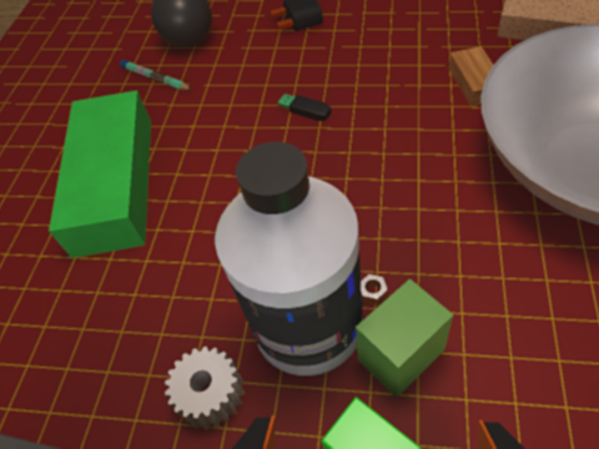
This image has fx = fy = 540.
Is the block @ (403, 337) less than 17 inches away from where the picture was taken?
(a) No
(b) Yes
Answer:
(b) Yes
How far back from the lens is the bottle @ (292, 261)?
(a) 25.8 inches
(b) 15.5 inches
(c) 9.3 inches
Answer:
(c) 9.3 inches
what is distance of the nut @ (373, 282) to the camera
(a) 21.5 inches
(b) 33.6 inches
(c) 13.8 inches
(d) 8.8 inches
Answer:
(c) 13.8 inches
please estimate depth for the gear @ (197, 379)
(a) 12.5 inches
(b) 5.7 inches
Answer:
(a) 12.5 inches
